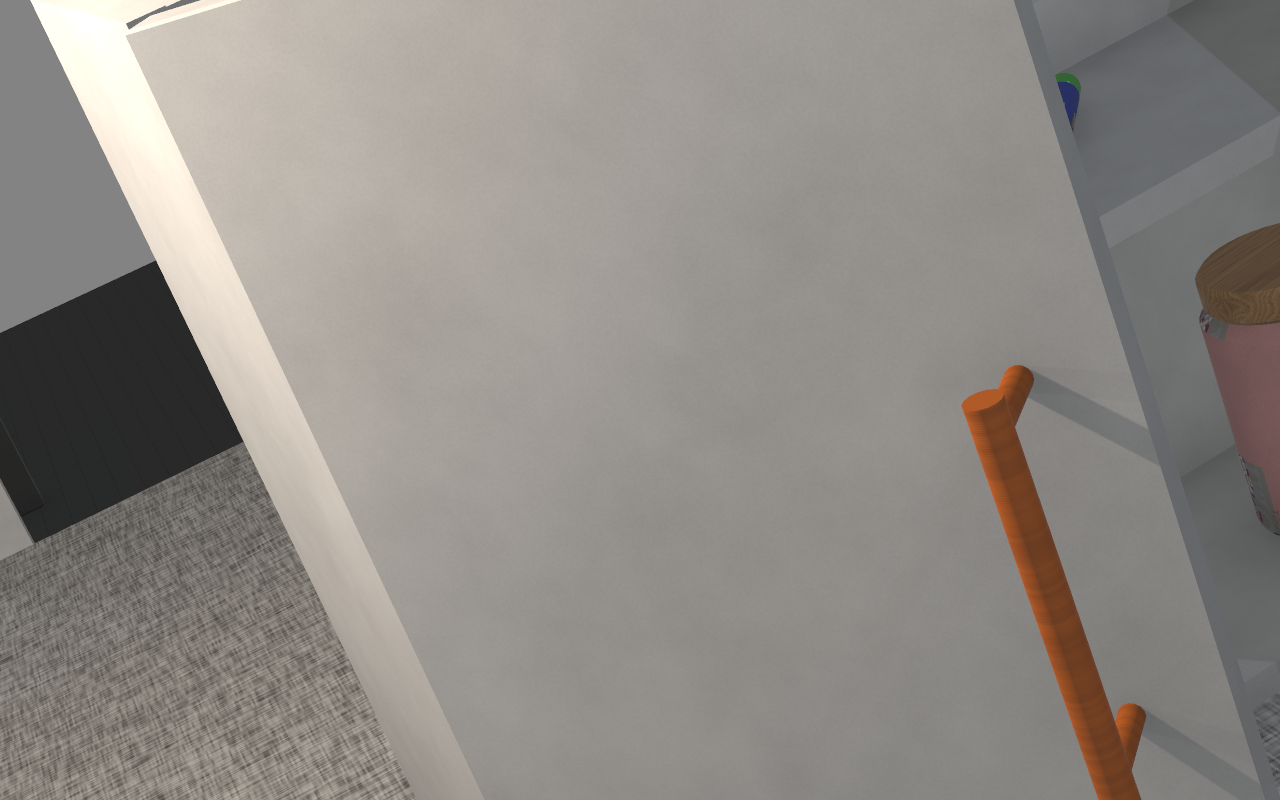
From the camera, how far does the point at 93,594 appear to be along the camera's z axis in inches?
56.88

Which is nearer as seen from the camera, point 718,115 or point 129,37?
point 718,115

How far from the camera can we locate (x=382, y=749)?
1.116 m

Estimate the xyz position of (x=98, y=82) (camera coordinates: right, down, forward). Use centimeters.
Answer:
(-17.7, -10.4, 74.4)

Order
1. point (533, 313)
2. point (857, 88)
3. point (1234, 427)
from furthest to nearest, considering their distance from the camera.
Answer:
point (1234, 427)
point (533, 313)
point (857, 88)

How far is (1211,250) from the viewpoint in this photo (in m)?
1.023

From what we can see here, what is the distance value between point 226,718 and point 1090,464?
28.18 inches

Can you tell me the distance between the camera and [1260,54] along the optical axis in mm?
898

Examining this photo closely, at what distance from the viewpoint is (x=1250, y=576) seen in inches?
37.24

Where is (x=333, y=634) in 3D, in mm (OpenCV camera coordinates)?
(-170, 130, 1257)

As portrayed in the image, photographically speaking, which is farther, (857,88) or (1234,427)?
(1234,427)

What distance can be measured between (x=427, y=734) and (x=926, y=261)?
0.303 meters

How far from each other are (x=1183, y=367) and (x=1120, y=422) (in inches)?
17.97

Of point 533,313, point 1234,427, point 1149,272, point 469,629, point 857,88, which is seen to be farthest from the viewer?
point 1149,272

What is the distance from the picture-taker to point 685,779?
2.308ft

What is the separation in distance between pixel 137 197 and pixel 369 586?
0.528 ft

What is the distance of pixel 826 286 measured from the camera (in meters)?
0.601

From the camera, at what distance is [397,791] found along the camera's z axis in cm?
107.3

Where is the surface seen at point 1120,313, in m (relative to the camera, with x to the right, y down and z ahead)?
(0.123, -0.022, 0.583)

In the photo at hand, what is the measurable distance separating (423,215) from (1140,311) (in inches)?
18.63

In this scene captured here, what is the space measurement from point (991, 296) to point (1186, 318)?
1.529 ft

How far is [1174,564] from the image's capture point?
60.6cm

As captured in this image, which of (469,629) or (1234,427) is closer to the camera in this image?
(469,629)
